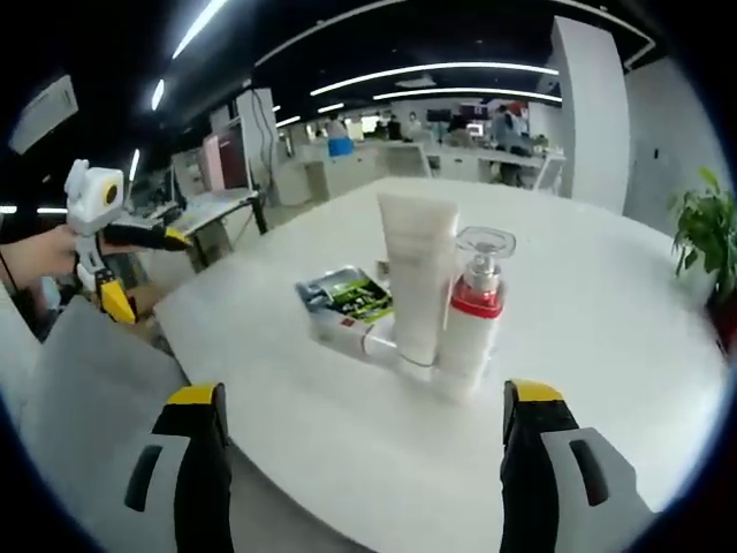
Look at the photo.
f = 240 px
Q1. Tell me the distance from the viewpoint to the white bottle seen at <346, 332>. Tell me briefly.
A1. About 28.3 centimeters.

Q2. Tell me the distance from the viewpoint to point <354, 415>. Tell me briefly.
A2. About 21.8 centimeters.

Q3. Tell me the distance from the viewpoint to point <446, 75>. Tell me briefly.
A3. About 342.1 centimeters.

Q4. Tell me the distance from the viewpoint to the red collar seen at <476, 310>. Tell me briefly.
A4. About 14.9 centimeters.

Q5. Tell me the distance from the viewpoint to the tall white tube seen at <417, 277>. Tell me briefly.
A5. About 17.8 centimeters.

